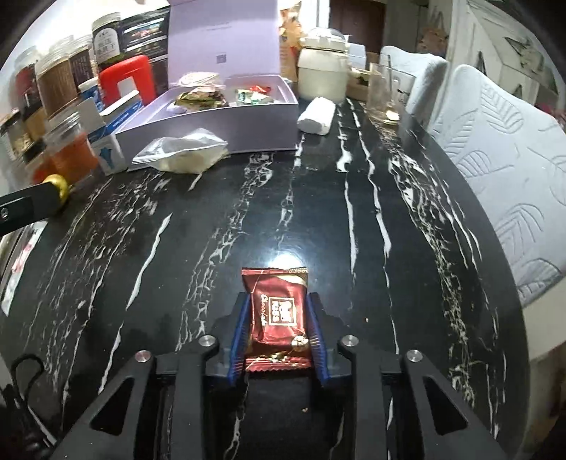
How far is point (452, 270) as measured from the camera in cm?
14.1

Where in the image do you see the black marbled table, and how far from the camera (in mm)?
(354, 230), 166 mm

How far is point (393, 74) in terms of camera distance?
24.3 cm

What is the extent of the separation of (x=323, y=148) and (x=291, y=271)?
0.179 m

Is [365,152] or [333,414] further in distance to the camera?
[365,152]

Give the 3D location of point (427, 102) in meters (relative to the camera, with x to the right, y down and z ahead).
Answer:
(0.398, -0.371, 0.387)

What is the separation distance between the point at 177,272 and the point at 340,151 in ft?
0.729

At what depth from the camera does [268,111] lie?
0.199 metres

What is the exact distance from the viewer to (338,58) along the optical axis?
27.0 cm

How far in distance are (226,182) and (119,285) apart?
0.135m

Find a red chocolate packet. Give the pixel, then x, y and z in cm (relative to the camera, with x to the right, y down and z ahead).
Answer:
(277, 315), at (-0.1, 4.0, 11.3)

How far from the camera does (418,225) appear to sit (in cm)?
17.0

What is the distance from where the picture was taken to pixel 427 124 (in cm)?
37.4

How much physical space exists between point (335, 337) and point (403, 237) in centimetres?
12.1

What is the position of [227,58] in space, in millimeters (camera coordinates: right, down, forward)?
(-97, -348, 296)

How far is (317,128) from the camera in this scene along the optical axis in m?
0.262

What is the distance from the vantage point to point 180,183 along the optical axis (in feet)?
0.672

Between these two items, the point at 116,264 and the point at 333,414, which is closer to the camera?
the point at 333,414

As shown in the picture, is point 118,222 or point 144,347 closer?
point 144,347
